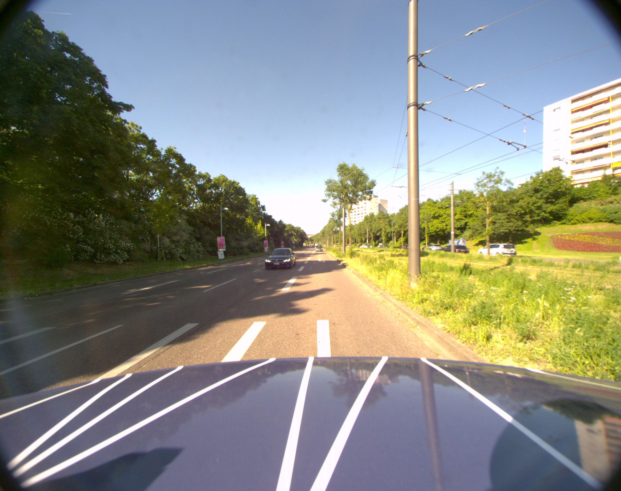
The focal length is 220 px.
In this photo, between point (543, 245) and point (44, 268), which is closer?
point (44, 268)

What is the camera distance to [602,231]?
3026 centimetres

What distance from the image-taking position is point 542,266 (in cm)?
1278

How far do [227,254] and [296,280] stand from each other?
23.6m

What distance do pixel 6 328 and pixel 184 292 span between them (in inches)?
162

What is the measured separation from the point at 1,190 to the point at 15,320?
701 cm

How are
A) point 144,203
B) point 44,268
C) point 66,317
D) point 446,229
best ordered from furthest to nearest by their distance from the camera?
point 446,229
point 144,203
point 44,268
point 66,317

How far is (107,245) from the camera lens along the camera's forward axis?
1461 cm

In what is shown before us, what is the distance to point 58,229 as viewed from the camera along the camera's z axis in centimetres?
1330

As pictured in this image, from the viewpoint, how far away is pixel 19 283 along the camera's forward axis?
31.4 ft

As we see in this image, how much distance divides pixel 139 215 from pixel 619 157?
9811 centimetres

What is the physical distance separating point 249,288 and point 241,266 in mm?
10803

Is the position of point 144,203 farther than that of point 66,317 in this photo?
Yes

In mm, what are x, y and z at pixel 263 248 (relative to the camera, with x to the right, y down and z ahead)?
(-10878, 85, 49298)

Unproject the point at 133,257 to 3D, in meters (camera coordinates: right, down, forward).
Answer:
(-13.50, 0.70, 16.50)

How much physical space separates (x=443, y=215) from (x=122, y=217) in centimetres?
5371

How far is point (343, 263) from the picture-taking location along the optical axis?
17.5 m

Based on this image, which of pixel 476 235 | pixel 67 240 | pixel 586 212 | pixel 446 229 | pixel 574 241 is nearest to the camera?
pixel 67 240

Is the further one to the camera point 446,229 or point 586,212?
point 446,229

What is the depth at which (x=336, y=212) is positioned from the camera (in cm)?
3221

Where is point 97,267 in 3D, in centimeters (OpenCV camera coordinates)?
(-1375, 123, 1401)

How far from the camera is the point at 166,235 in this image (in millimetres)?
22109

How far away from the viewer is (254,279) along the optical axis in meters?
11.3
